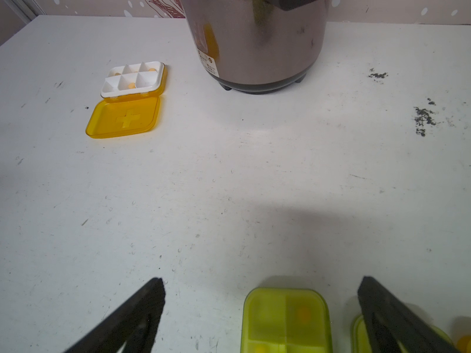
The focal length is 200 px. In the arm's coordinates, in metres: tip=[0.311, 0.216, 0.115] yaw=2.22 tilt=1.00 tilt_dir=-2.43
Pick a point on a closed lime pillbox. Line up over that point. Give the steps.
Closed lime pillbox: at (285, 317)
Where the gripper would land: (273, 293)
Offset right in the picture ≈ 0.009 m
Offset up in the picture ≈ -0.017 m
Picture right, in the arm's axes = (cos(yaw), sin(yaw)) = (cos(2.22), sin(2.22)) = (-0.605, 0.797)
Picture up, in the arm's axes = (-sin(yaw), cos(yaw)) = (-0.797, -0.605)
Move = offset right * picture right + offset up * picture up = 0.009 * (-0.605, 0.797) + (-0.017) * (-0.797, -0.605) = (0.008, 0.017) m
Goal = tip + move = (0.311, 0.216) + (0.008, 0.017) = (0.319, 0.233) m
Length of the move = sqrt(0.008^2 + 0.017^2) = 0.019 m
Lined up already (within 0.02 m)? 0.019 < 0.02, so yes
